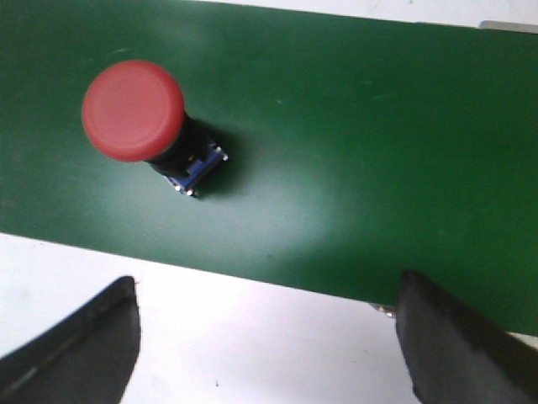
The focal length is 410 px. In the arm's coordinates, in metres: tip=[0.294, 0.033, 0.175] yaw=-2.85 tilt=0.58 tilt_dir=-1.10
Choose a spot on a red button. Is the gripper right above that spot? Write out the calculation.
Red button: pixel (133, 107)
Spot straight below the gripper: (297, 295)
Gap right in the image ~ -0.047 m
Gap up in the image ~ 0.064 m
Image right, in the arm's axes = (cos(yaw), sin(yaw)) = (cos(-2.85), sin(-2.85)) = (-0.958, -0.287)
Image up, in the arm's axes = (-sin(yaw), cos(yaw)) = (0.287, -0.958)
Move = gap right * image right + gap up * image up = -0.047 * (-0.958, -0.287) + 0.064 * (0.287, -0.958) = (0.063, -0.048) m
Goal = tip + move = (0.294, 0.033) + (0.063, -0.048) = (0.357, -0.015) m
Distance to move = sqrt(0.063**2 + (-0.048)**2) = 0.079 m
Lined up (within 0.02 m)? 0.079 >= 0.02, so no
